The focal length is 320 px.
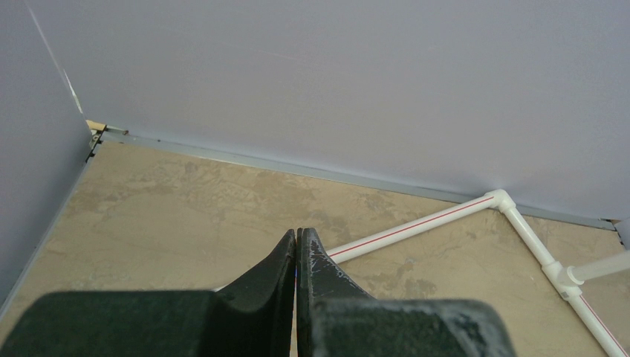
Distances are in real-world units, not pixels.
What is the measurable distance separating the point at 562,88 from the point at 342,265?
41.8 centimetres

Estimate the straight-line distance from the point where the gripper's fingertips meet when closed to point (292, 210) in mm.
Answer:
408

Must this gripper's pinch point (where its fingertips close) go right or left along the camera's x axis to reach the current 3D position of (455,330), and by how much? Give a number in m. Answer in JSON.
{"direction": "right", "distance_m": 0.021}

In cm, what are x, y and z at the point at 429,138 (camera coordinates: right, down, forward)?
(18.8, -7.4, 54.8)

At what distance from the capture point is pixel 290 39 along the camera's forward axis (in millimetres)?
407

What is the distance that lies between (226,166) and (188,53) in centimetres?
20.1

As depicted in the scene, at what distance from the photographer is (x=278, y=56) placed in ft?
1.407

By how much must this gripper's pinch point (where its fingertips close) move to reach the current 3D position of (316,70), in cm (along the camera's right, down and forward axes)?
(0.3, -18.0, 29.6)

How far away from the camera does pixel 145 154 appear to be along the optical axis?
21.33 inches

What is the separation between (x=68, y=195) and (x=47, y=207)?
0.028 m

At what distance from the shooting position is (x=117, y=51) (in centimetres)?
43.4

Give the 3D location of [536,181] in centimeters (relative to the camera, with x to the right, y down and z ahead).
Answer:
(43.9, 0.0, 64.2)

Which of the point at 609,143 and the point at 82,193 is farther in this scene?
the point at 609,143

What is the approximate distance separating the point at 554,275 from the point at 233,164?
632 mm

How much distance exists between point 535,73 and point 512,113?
7.5 centimetres

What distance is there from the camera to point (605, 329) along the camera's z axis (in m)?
0.555

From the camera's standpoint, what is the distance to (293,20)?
386mm

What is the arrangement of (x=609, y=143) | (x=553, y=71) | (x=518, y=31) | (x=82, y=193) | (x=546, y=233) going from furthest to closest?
(x=546, y=233)
(x=609, y=143)
(x=82, y=193)
(x=553, y=71)
(x=518, y=31)

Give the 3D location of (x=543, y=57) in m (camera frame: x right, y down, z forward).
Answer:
(0.294, -0.163, 0.414)

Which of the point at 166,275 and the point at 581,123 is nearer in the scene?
the point at 166,275

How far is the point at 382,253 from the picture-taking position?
55.3cm

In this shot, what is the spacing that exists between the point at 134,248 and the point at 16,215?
0.493ft

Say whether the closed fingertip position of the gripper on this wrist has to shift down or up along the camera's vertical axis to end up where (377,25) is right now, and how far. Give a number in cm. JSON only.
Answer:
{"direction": "up", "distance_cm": 21.5}

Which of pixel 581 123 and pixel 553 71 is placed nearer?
pixel 553 71

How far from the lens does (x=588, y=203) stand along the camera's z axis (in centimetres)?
70.2

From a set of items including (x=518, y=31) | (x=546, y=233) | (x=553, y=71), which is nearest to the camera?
(x=518, y=31)

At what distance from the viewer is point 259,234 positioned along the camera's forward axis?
51.5cm
